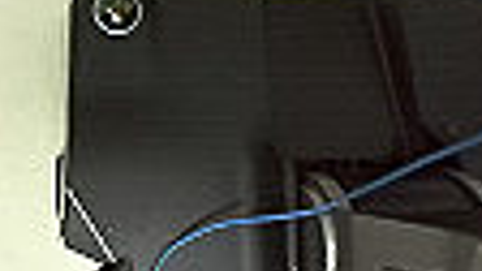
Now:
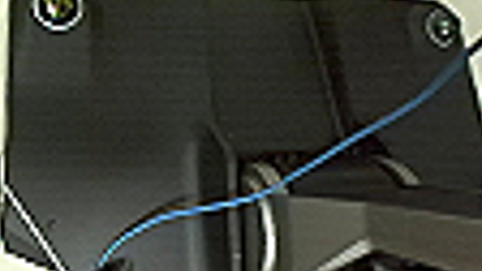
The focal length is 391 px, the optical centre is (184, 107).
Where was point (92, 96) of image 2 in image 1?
[149, 101]
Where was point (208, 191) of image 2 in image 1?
[264, 199]
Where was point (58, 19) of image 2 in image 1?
[117, 23]
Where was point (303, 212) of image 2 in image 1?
[370, 230]
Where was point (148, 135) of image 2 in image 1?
[204, 141]
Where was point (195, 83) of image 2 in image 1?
[252, 89]
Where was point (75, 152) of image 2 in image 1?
[132, 157]
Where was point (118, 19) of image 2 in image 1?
[175, 23]
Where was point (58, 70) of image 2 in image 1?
[116, 75]
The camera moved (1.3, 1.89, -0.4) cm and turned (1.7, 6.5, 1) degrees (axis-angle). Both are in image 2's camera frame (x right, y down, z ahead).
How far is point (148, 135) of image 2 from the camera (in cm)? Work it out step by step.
Match in image 1: (204, 141)
Lens distortion: small
Without the rotation = (204, 141) rotated by (-1.7, -6.5, -1) degrees = (160, 153)
Parallax in y = 153 - 135 = 18 px
Pixels from centre = 153 - 107 = 46 px
Depth = (focal length * move down - pixels from centre * move ahead) / parallax = (391 * 1.89 - 46 * (-0.4)) / 18 = (738.99 - (-18.4)) / 18 = 757.39 / 18 = 42.1 cm
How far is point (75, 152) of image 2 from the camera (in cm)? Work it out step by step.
Match in image 1: (132, 157)
Lens distortion: small
Without the rotation = (132, 157) rotated by (-1.7, -6.5, -1) degrees = (87, 171)
Parallax in y = 171 - 152 = 19 px
Pixels from centre = 171 - 107 = 64 px
Depth = (focal length * move down - pixels from centre * move ahead) / parallax = (391 * 1.89 - 64 * (-0.4)) / 19 = (738.99 - (-25.6)) / 19 = 764.59 / 19 = 40.2 cm
